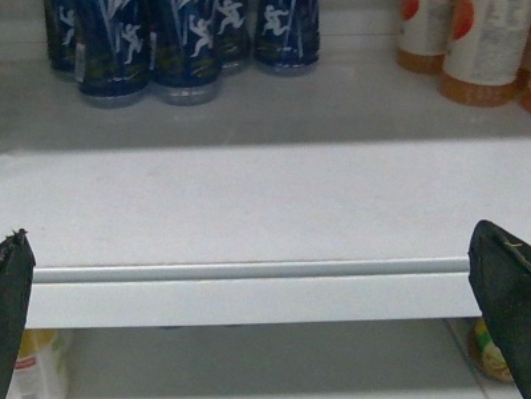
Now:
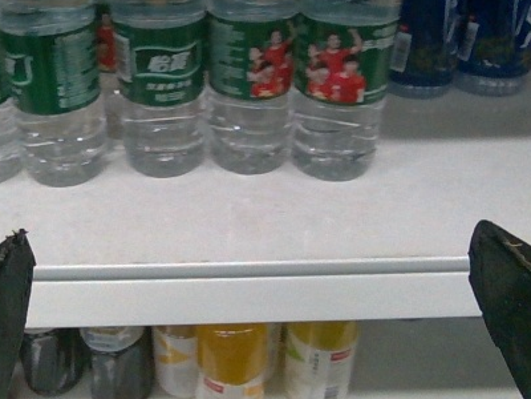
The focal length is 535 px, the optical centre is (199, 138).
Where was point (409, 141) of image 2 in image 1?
[44, 152]
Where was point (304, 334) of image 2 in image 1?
out of view
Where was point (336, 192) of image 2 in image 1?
out of view
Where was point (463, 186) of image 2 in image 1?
[45, 199]
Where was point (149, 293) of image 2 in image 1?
out of view
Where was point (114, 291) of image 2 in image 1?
out of view
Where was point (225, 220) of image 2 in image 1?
out of view
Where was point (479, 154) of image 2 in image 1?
[99, 166]
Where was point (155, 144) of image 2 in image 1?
out of view
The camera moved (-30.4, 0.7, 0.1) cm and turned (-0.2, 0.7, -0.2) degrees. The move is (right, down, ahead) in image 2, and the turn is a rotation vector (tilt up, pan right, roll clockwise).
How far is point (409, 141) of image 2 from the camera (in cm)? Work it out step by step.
In image 1: (44, 152)
Lens distortion: small
Without the rotation = (44, 152) rotated by (0.2, -0.7, 0.2) degrees = (37, 150)
Shift in x = 37 − 409 = -372 px
Pixels from centre = 37 − 199 = -162 px
Depth = (focal length × move right − pixels from centre × move ahead) ÷ shift = (535 × (-30.4) − (-162) × 0.1) ÷ (-372) = (-16264 − (-16.2)) ÷ (-372) = -16247.8 ÷ (-372) = 43.7 cm
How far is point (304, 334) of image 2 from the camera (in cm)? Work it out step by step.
In image 1: out of view, so can't triangulate
Depth by eye ≈ 49.3 cm
